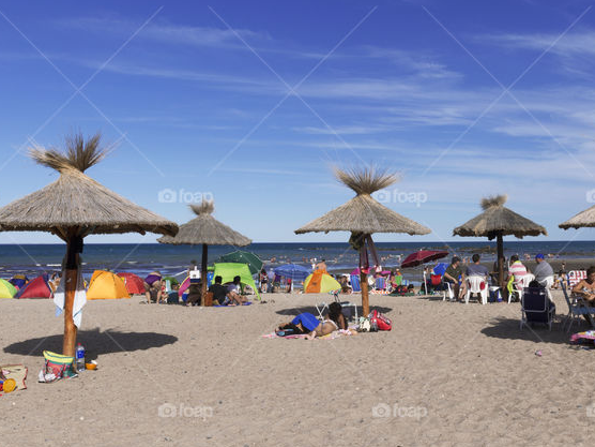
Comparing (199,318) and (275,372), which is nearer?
(275,372)

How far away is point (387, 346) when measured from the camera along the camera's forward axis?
1031cm

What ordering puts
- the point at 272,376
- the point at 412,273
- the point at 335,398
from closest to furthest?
1. the point at 335,398
2. the point at 272,376
3. the point at 412,273

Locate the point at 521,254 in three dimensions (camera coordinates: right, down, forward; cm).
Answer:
(2369, 333, 6088)

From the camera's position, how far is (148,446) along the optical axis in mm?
5766

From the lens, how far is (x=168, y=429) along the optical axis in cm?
626

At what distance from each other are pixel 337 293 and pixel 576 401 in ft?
46.8

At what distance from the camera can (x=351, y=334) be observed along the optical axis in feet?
38.1

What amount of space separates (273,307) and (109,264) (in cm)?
4570

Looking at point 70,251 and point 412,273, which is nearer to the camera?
point 70,251

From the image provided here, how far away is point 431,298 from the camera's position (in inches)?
704

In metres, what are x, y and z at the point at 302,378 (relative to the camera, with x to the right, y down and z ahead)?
(0.08, 2.10, 8.19)

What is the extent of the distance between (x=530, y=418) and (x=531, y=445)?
0.81 m

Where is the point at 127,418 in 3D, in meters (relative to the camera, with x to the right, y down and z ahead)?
(-1.79, 2.09, 6.75)

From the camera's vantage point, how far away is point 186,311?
16.6m

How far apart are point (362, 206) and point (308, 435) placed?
7.83m

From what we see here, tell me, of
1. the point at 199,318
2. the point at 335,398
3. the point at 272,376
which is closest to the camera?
the point at 335,398

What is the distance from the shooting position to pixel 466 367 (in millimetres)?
8415

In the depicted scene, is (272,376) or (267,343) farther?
(267,343)

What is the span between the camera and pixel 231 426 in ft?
20.6

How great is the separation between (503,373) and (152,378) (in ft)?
16.0

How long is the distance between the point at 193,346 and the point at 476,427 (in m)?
6.57

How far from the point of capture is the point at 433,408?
6.47m
